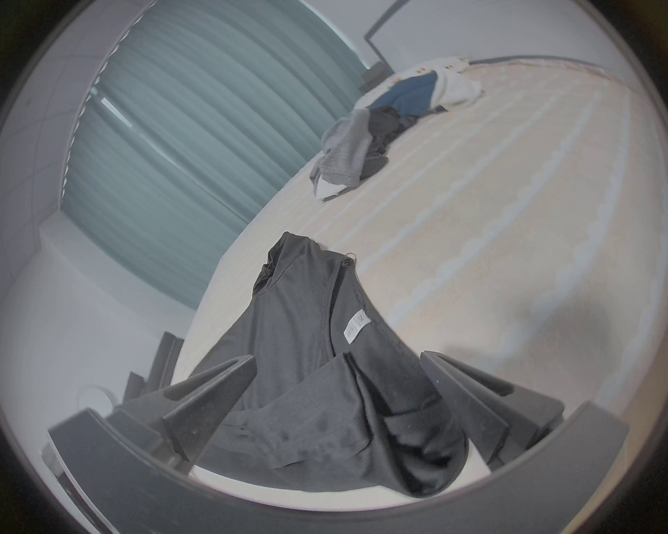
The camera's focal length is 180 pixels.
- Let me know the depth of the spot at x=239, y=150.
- 1.222 metres
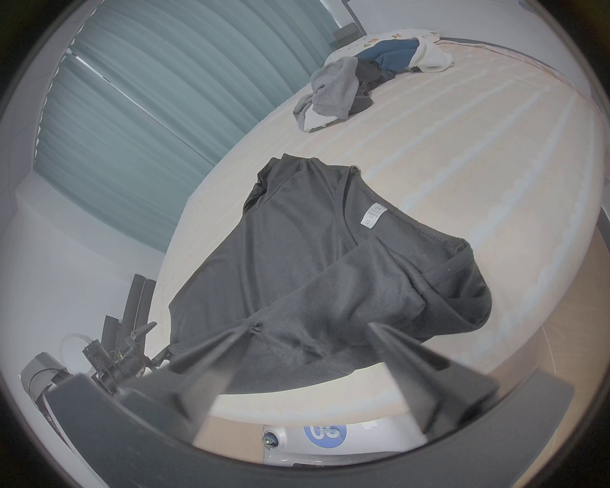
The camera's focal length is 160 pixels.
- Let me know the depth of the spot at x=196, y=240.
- 0.535 metres
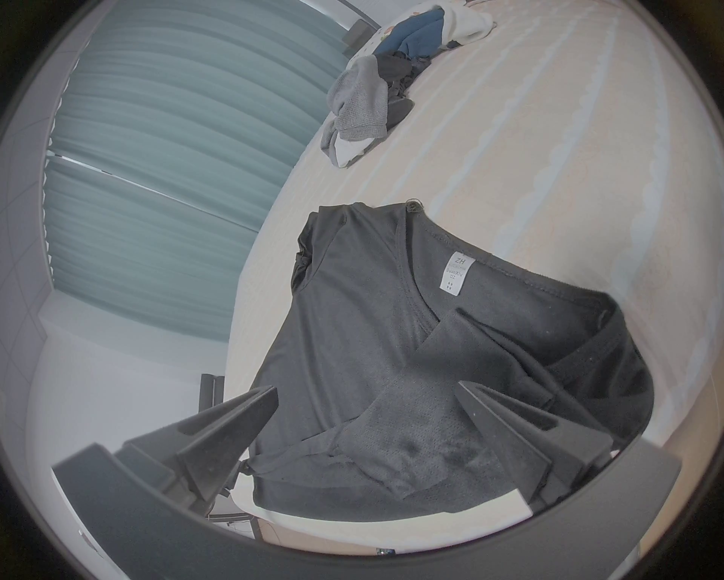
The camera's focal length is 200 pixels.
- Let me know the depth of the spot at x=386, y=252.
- 0.198 metres
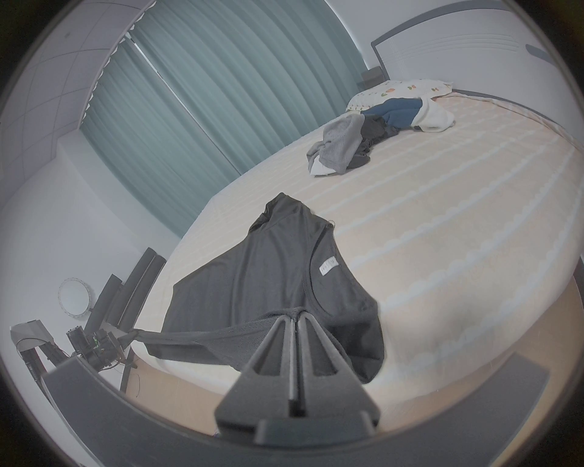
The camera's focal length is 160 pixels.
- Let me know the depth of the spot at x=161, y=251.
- 2.072 metres
